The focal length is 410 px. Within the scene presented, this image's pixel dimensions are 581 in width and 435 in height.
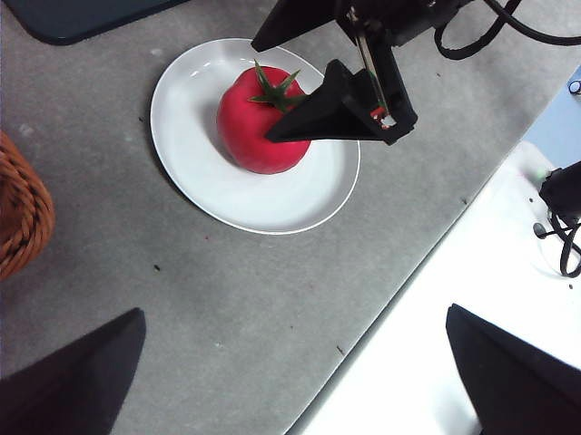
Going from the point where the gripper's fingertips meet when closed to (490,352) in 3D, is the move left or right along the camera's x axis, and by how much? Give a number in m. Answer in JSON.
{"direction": "right", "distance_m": 0.044}

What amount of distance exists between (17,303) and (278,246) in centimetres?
18.5

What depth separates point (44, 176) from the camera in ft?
0.966

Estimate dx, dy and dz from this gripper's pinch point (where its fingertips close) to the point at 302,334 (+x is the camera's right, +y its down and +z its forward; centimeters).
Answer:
(0.3, 6.5, 20.9)

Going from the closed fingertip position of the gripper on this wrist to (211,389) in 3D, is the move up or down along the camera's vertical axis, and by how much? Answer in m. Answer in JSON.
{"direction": "down", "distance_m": 0.092}

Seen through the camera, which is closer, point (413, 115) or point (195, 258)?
point (413, 115)

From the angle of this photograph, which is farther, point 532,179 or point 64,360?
point 532,179

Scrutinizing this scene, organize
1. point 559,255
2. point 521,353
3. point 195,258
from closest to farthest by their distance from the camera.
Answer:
point 521,353, point 195,258, point 559,255

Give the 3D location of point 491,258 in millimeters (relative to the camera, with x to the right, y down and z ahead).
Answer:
(204, 43, 436)

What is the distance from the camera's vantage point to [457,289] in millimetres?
406

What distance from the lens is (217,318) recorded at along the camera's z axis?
310mm

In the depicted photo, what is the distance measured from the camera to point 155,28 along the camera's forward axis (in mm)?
368

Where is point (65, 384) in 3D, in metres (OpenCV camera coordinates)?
(-0.048, 0.035, 0.086)

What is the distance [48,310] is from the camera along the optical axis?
0.886 feet

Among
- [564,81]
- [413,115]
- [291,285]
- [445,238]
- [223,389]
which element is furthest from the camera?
[564,81]

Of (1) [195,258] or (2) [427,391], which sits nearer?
(1) [195,258]

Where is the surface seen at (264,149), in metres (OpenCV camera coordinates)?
(-0.025, -0.054, 0.319)

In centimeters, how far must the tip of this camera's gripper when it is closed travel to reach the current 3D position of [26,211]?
18.3

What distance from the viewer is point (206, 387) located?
0.960ft

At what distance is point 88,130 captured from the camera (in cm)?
31.7

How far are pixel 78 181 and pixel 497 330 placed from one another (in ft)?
0.966

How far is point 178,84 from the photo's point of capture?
34.8 centimetres

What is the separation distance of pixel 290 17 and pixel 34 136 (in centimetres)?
20.1

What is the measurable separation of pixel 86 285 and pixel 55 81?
6.36 inches

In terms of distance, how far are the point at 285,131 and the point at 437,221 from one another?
0.211 meters

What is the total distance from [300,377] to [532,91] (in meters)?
0.497

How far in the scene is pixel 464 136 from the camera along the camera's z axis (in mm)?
482
